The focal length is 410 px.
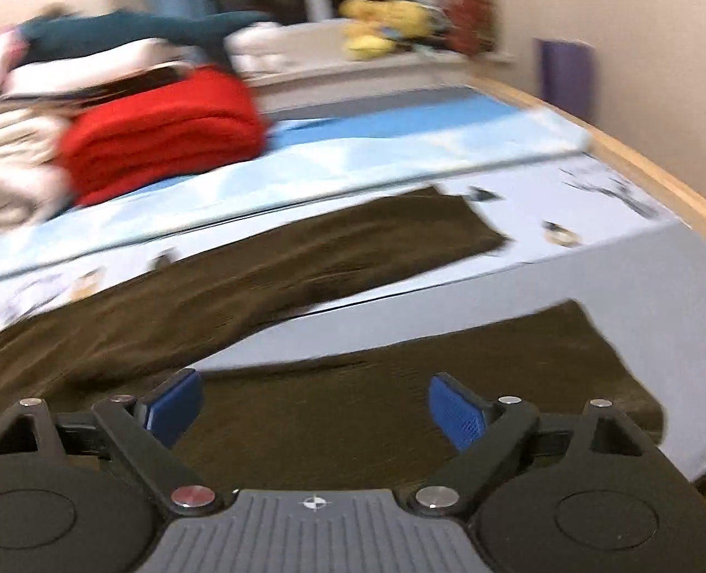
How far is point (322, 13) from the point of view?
1.95 m

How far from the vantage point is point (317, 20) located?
1.97 m

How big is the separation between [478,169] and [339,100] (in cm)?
79.9

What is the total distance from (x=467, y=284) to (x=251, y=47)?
1.29 m

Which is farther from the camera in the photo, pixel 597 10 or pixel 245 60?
pixel 245 60

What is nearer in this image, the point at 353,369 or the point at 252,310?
the point at 353,369

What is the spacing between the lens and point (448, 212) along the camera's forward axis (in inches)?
26.87

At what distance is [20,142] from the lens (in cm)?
85.8

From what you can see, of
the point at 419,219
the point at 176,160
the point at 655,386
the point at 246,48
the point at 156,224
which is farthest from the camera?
the point at 246,48

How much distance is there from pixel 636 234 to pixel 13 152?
5.034 ft

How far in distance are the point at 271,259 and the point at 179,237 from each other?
0.848 feet

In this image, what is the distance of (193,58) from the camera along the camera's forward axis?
1028 millimetres

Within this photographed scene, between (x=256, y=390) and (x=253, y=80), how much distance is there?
1.28m

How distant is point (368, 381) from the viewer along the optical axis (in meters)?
0.44

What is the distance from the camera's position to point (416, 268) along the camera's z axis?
59.0cm

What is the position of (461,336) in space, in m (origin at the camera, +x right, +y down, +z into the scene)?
(0.131, 0.060, 0.485)

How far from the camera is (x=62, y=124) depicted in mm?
907

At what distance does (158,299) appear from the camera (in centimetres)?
60.0

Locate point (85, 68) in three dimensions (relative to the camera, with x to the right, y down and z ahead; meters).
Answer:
(-0.733, -0.615, 0.857)

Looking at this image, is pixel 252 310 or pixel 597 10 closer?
pixel 252 310

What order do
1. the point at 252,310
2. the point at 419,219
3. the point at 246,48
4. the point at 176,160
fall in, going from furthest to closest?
the point at 246,48 → the point at 176,160 → the point at 419,219 → the point at 252,310

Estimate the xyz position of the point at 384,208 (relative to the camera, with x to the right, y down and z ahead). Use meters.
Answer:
(0.054, -0.133, 0.701)

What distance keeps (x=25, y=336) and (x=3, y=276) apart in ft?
1.26
